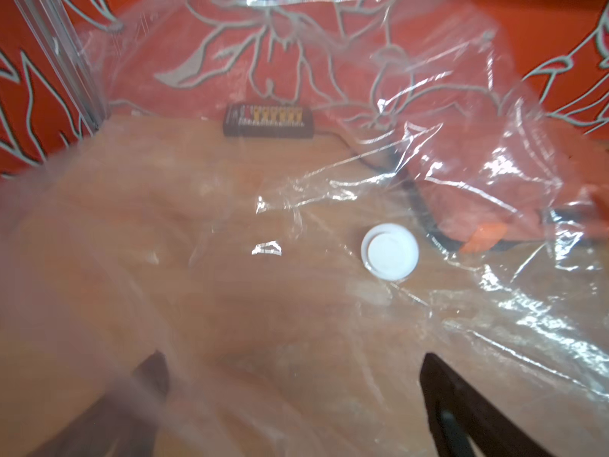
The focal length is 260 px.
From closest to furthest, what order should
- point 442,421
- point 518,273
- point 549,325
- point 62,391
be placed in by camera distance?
1. point 442,421
2. point 62,391
3. point 549,325
4. point 518,273

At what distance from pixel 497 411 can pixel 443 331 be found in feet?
0.637

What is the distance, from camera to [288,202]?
1.039 ft

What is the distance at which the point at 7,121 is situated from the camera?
28.6cm

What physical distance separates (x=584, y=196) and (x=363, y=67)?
30.6 cm

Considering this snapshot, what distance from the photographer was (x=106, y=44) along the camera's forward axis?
353mm

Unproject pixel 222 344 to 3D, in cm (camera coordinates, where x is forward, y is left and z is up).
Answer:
(21.8, 7.1, -9.3)

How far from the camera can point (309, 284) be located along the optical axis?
25.8 cm

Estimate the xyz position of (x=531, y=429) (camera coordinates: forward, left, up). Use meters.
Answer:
(0.204, -0.169, -0.141)

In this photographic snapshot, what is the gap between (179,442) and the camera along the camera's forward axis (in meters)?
0.178

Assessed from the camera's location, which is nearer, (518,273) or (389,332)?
(389,332)

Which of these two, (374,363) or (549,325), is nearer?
(374,363)

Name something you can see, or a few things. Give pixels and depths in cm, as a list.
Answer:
- small dark flat box (266, 120): 39.8 cm

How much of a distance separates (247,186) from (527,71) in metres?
0.484

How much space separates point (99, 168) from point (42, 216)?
0.291 feet

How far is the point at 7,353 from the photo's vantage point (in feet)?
0.645

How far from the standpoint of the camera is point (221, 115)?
0.429m

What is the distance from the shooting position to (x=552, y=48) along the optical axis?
1.335ft
